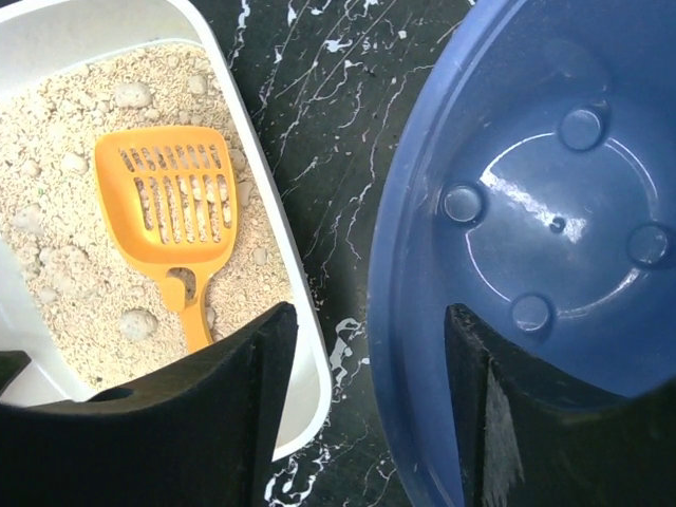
would 500 mm of forward travel leave the gripper short of the yellow slotted plastic scoop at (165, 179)
(yes/no)
No.
Give the horizontal offset in the image from the fingertips to the yellow slotted plastic scoop. I need it in mm.
left by 175
